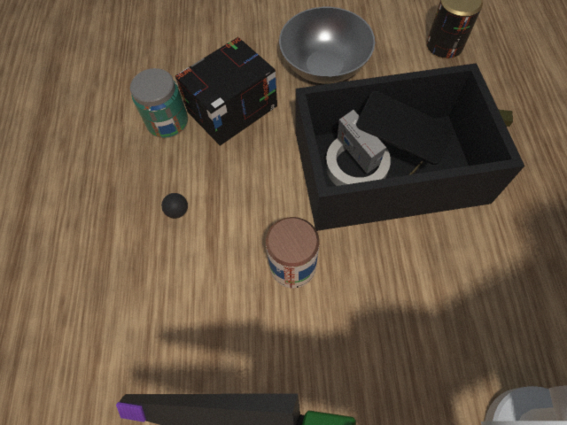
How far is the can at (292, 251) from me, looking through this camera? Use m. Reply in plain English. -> From the viewpoint of this photo, the can at (292, 251) is 0.590 m away.
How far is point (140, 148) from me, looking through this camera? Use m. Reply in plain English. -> From the viewpoint of this photo, point (140, 148) is 0.804 m away.
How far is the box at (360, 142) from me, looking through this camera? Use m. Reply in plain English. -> From the viewpoint of this photo, the box at (360, 142) is 0.680 m away.
